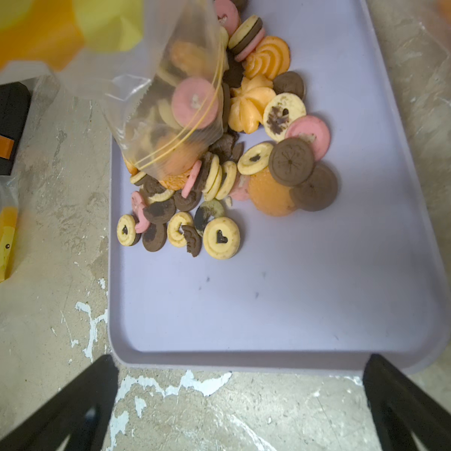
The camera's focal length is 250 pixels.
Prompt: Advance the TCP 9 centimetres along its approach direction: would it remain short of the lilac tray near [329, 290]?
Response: No

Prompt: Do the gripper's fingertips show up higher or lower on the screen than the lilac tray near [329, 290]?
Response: Lower

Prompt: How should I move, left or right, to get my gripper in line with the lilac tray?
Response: Right

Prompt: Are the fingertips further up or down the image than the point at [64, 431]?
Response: Up

